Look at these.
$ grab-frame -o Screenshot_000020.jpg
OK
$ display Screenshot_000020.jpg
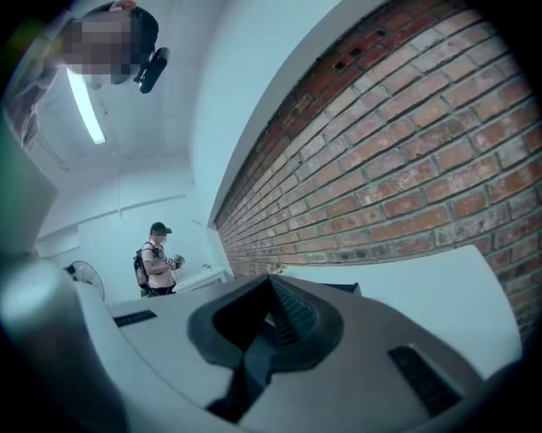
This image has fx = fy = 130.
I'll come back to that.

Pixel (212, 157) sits 93 cm from the camera.
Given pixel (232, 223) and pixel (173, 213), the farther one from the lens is pixel (173, 213).
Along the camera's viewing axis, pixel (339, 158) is 36 cm out.
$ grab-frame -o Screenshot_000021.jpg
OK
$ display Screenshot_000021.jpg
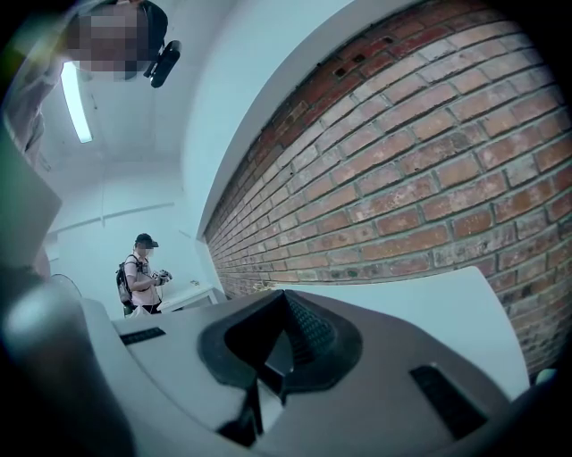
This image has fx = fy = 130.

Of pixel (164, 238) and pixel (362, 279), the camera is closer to pixel (362, 279).
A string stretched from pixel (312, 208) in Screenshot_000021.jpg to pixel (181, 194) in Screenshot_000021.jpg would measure 250 cm.
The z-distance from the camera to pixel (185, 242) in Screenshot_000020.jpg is 188 cm.
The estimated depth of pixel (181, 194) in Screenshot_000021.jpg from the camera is 198 cm.
